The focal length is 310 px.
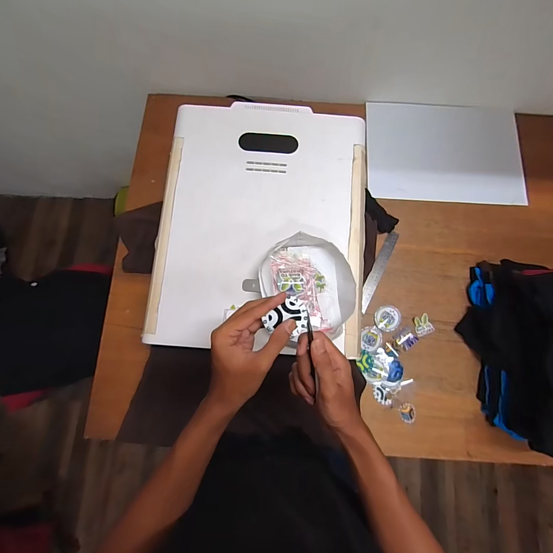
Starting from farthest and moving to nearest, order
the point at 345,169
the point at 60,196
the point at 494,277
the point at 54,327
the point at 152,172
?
the point at 60,196 → the point at 54,327 → the point at 152,172 → the point at 494,277 → the point at 345,169

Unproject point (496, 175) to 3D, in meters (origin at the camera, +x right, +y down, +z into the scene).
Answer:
(0.597, -0.275, 0.831)

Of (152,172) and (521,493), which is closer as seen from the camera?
(152,172)

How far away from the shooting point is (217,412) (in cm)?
35.4

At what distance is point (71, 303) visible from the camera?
1.02m

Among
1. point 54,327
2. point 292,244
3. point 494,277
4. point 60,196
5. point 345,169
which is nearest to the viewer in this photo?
point 292,244

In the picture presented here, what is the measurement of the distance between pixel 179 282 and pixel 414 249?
0.56 meters

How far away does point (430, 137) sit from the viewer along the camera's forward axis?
2.828ft

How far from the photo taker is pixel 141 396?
0.66m

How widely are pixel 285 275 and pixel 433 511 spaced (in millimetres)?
1456

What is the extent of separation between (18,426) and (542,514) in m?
2.34

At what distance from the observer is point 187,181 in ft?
2.04

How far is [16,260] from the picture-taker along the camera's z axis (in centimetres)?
160.8

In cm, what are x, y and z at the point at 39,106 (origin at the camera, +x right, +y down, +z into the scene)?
(-108.5, -77.6, 139.9)

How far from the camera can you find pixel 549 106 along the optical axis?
0.90 metres

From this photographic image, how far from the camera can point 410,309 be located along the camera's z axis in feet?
2.42

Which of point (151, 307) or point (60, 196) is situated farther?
point (60, 196)

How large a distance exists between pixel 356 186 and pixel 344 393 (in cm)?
41.6

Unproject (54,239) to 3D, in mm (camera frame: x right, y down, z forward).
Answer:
(-1184, -199, 1633)

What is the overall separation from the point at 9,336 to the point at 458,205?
54.23 inches

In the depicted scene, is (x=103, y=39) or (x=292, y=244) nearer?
(x=292, y=244)

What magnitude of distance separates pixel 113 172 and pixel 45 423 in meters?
1.32

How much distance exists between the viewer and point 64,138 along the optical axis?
152.1cm
